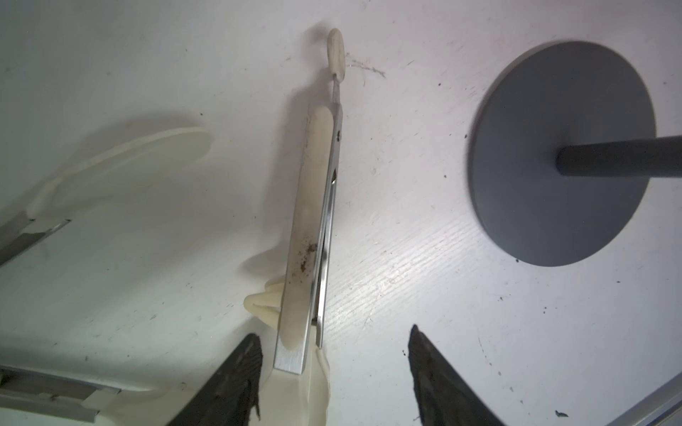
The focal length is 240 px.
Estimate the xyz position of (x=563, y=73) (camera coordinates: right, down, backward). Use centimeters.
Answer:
(14.6, -8.2, -15.3)

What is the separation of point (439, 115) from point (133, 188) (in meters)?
0.188

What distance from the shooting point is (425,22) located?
0.143m

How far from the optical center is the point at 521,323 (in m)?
0.182

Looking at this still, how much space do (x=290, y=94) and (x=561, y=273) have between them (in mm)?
228

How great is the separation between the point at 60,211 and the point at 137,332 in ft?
0.254

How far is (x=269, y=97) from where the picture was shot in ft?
0.456

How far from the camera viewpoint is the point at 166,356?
15.3 cm

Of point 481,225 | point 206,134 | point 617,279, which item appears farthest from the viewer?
point 617,279

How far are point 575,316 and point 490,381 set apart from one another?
8.2 centimetres

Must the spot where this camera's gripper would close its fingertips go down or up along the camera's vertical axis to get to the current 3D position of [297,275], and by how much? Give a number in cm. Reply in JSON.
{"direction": "up", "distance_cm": 1.8}

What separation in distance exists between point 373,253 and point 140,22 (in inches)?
7.06

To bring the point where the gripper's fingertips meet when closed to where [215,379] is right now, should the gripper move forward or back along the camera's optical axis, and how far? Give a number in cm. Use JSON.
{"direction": "back", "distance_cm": 2.4}

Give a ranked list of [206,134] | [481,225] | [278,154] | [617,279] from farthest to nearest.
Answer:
[617,279] > [481,225] > [278,154] > [206,134]

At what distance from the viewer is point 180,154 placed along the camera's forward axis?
0.132 m

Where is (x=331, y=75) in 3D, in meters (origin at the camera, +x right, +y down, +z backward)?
(-0.003, -0.073, -0.139)

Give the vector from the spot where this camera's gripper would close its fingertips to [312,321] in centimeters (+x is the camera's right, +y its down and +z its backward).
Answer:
(-1.4, 0.9, -4.1)

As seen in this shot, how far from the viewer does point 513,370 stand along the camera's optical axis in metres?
0.188

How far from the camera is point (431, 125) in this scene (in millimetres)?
152

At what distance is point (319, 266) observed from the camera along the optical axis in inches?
5.11

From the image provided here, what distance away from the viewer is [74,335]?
0.476 feet

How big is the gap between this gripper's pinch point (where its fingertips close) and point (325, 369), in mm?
79

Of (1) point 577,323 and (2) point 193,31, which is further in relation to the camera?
(1) point 577,323

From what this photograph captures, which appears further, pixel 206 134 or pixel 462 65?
pixel 462 65

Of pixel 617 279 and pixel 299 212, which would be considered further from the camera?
pixel 617 279

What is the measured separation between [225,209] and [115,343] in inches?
4.15

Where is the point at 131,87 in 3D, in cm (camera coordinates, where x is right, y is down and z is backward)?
(-11.2, -6.3, -13.1)
